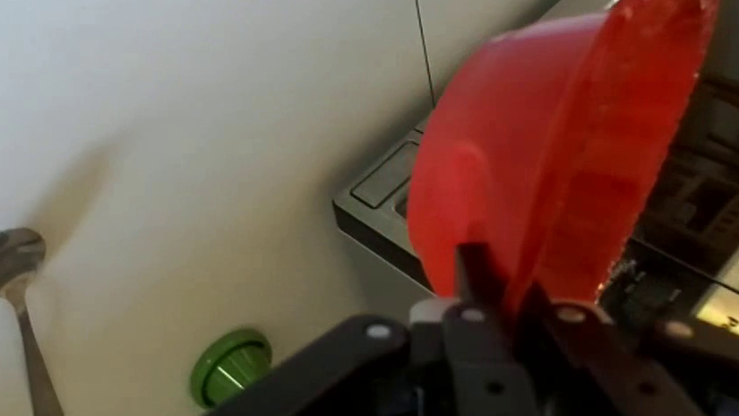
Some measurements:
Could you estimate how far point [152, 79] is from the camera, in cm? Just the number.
36.1
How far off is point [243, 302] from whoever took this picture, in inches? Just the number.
19.4
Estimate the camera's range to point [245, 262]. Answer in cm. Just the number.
47.5
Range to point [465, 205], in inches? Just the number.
6.0
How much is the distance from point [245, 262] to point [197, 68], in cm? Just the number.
15.5
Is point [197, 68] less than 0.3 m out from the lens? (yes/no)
No
